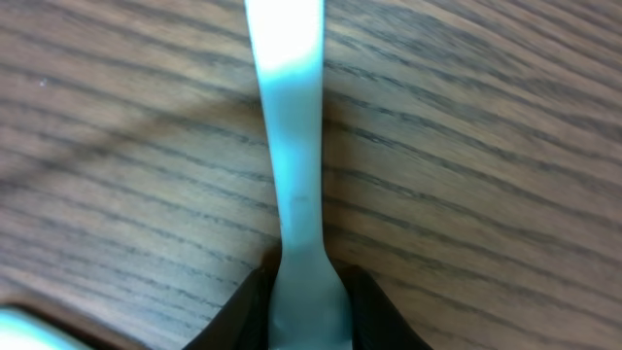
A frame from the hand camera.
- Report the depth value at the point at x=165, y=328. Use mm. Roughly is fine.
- 100 mm
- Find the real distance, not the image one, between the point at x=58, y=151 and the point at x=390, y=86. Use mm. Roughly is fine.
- 99 mm
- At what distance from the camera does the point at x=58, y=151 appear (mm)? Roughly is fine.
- 93 mm
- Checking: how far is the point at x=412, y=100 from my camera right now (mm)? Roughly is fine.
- 91 mm
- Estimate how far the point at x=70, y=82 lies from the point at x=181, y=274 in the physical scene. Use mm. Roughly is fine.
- 65 mm
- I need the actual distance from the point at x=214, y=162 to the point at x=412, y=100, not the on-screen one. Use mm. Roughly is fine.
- 61 mm
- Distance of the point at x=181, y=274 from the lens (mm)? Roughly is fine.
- 98 mm
